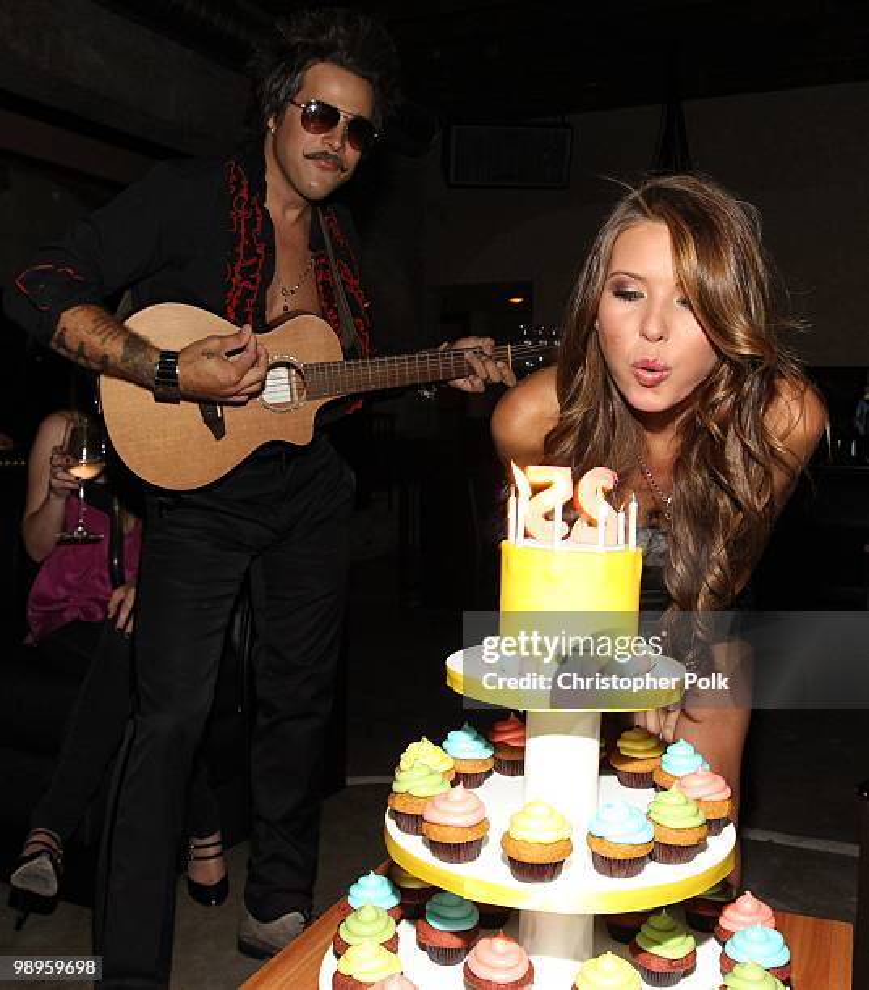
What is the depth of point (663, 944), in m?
1.46
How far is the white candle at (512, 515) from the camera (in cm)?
128.4
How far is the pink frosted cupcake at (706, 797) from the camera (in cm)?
141.3
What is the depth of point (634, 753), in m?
1.61
